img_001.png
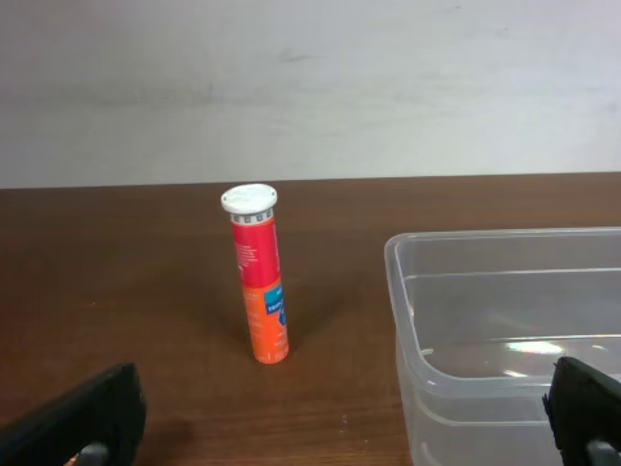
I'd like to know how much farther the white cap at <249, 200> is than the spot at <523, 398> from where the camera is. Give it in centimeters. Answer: 8.6 cm
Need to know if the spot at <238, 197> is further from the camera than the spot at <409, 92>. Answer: Nope
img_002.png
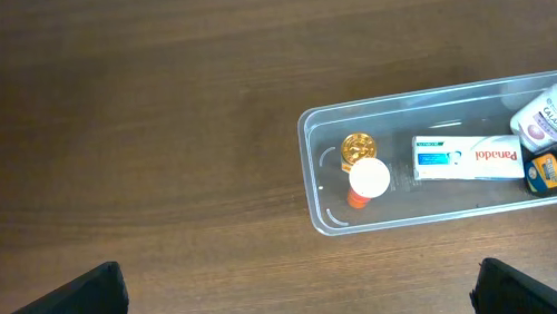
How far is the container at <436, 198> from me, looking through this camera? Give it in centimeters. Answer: 43.3 cm
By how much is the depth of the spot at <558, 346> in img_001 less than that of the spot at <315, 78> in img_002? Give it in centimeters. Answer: 18.0 cm
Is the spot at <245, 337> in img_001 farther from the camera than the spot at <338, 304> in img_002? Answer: Nope
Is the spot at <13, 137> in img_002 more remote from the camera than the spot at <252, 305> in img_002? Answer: Yep
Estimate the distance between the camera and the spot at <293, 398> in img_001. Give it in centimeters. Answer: 30.1 cm
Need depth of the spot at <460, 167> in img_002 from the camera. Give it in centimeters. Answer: 40.8 cm
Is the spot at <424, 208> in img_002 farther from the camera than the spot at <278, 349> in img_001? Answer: Yep
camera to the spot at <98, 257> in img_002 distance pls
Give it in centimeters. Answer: 46.5 cm
